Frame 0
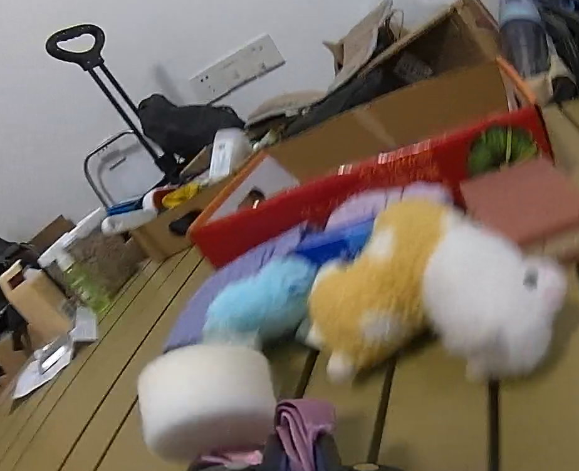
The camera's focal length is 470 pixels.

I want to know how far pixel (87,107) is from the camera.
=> 1327 mm from the camera.
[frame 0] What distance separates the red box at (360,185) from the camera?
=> 362 mm or so.
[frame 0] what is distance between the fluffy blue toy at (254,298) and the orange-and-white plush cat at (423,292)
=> About 107 mm apart.
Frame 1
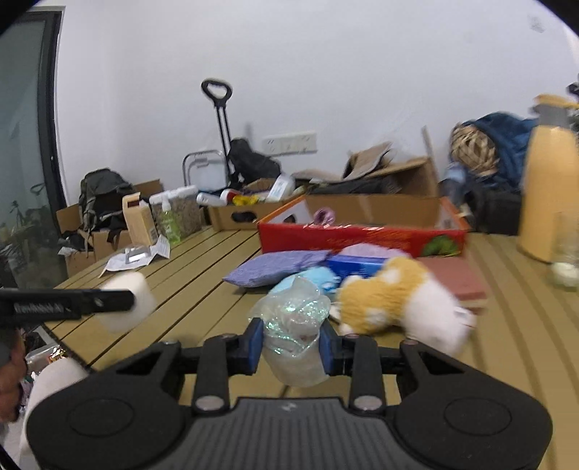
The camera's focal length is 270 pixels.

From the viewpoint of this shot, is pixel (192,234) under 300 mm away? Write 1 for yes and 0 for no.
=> 0
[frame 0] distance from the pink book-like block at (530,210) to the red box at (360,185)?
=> Roughly 142 mm.
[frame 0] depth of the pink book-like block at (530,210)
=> Maybe 251 mm.
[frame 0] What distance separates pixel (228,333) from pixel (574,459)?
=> Best guess: 197 mm.
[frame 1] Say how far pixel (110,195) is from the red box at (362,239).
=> 1554 mm
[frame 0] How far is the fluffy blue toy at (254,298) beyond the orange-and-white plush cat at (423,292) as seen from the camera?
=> Close to 61 mm.
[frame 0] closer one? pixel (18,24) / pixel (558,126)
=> The nearer one is pixel (558,126).
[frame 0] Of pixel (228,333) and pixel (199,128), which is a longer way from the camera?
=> I think pixel (199,128).
